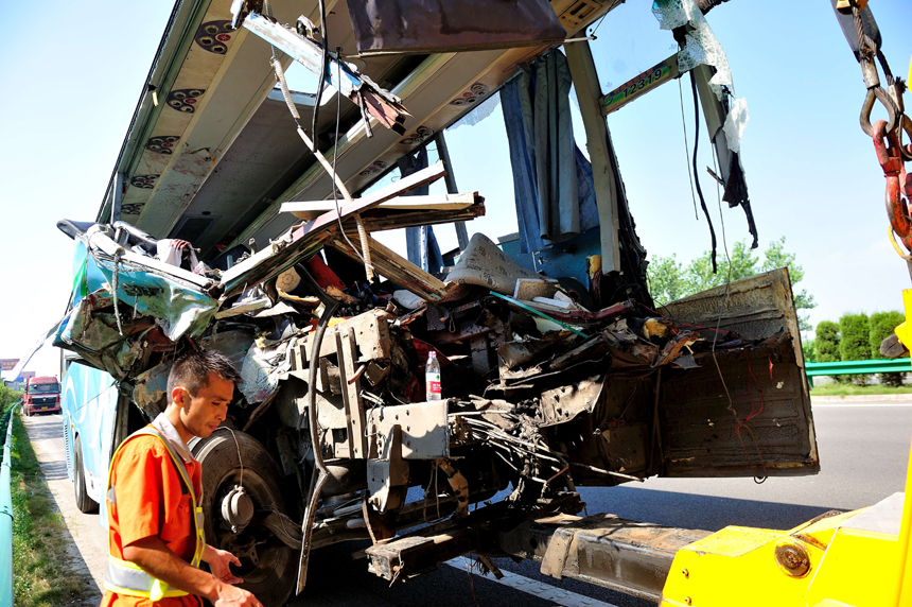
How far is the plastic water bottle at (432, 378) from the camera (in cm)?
400.4
